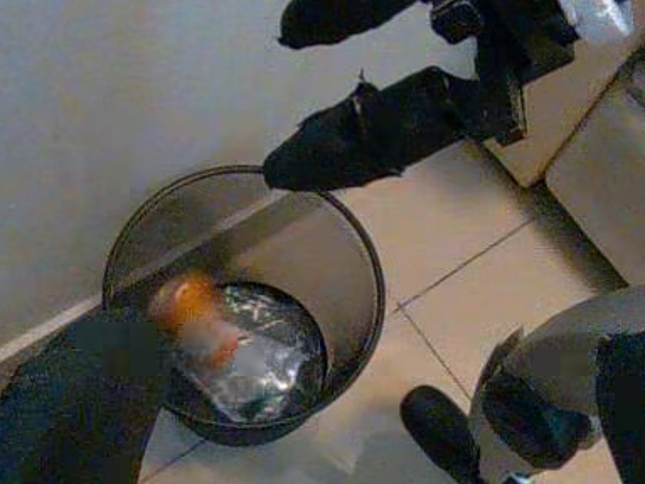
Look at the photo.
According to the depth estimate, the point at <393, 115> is 22.4 cm from the camera.
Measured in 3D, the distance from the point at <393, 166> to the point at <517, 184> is 73.8 cm.
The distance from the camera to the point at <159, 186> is 63.4 cm.
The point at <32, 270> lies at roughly 62.1 cm from the camera.
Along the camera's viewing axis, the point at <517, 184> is 92.9 cm out.
